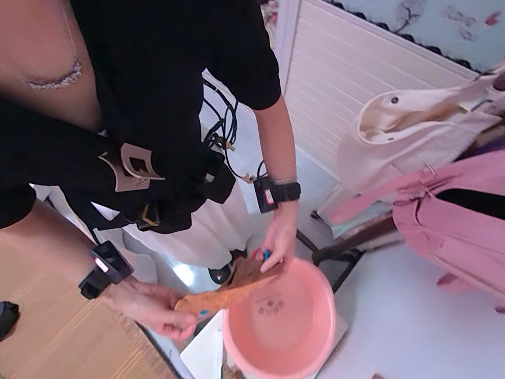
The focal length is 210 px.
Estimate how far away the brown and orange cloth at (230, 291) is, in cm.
42.0
